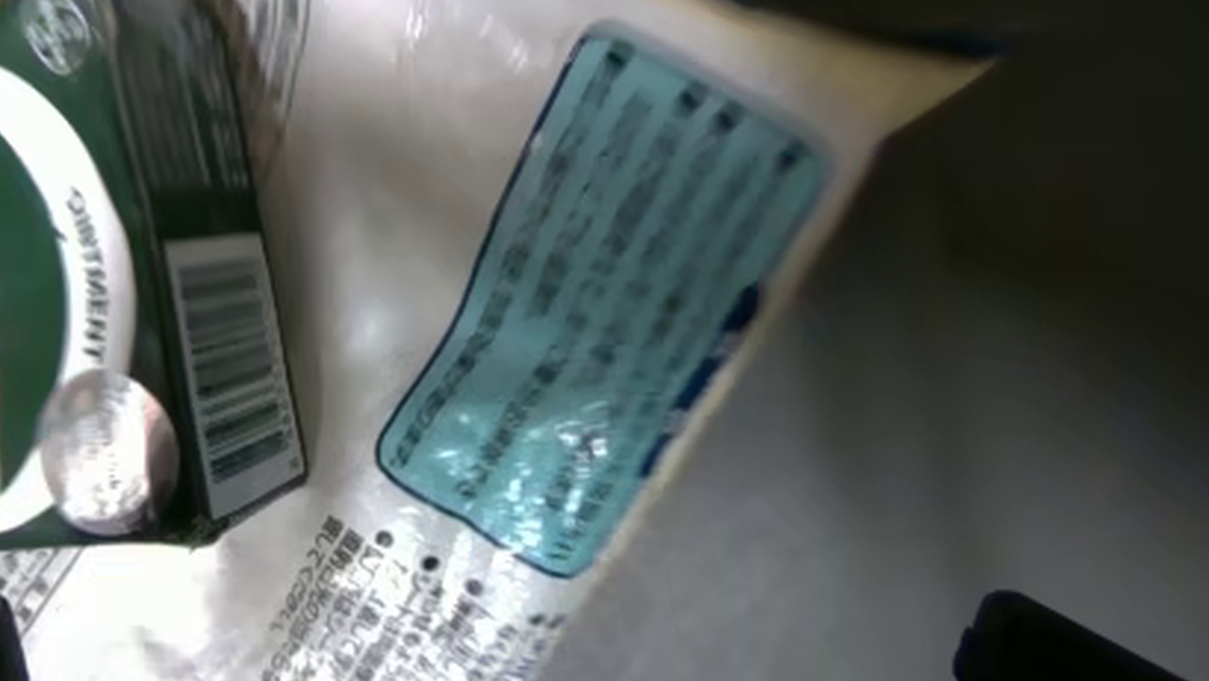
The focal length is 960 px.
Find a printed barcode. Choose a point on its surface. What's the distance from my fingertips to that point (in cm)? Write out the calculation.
Where the fingertips would meet: at (471, 651), depth ≈ 9.5 cm
Printed barcode: at (249, 446), depth ≈ 11.1 cm
Forward = object depth − fingertip depth = 11.1 − 9.5 = 1.6 cm
Right of the fingertips ≈ -2.6 cm
Down from the fingertips ≈ -1.8 cm
Straight-line distance = √(forward² + right² + down²) = √(1.6² + (-2.6)² + (-1.8)²) = 3.5 cm
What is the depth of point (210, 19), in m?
0.11
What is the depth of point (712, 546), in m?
0.15
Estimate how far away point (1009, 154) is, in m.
0.13
